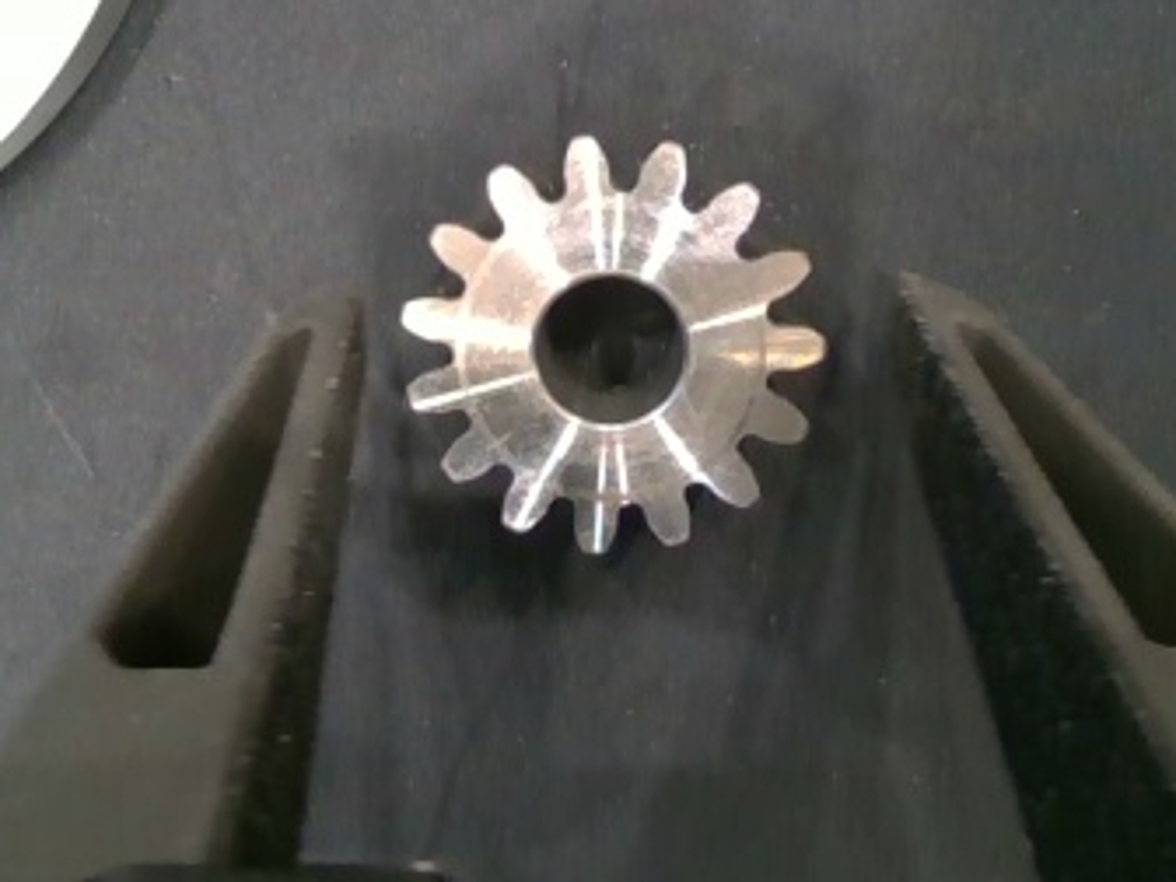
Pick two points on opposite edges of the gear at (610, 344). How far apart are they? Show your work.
Physical size: about 3.5 cm
Endpoints: (470, 418), (786, 252)
Size in pixels = sqrt((786 - 470)^2 + (418 - 252)^2) = 357 px
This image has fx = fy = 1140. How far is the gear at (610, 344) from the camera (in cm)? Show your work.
Distance = focal length * physical size / size in pixels = 1140 * 3.5 / 357 = 11.2 cm
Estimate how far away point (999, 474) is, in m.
0.09
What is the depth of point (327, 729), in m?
0.15
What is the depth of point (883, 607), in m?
0.14
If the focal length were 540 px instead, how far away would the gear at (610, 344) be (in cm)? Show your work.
Distance = focal length * physical size / size in pixels = 540 * 3.5 / 357 = 5.3 cm
